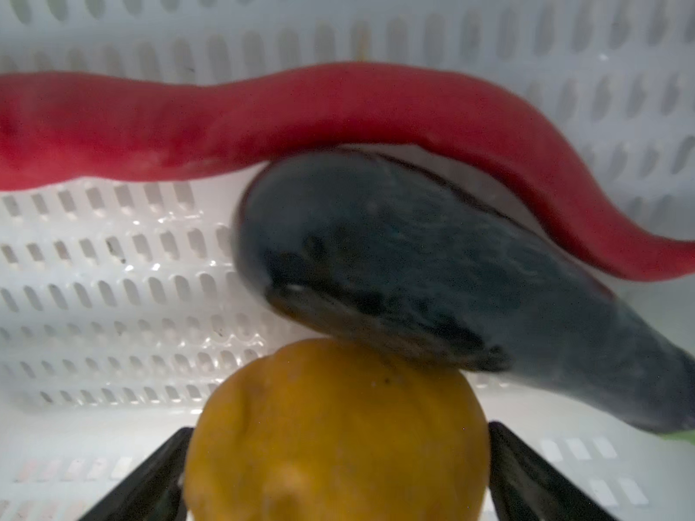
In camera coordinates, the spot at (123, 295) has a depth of 106 millimeters.
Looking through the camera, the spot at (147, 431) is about 133 millimeters away.
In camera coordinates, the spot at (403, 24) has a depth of 78 millimeters.
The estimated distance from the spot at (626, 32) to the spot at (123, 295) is 170 millimeters.
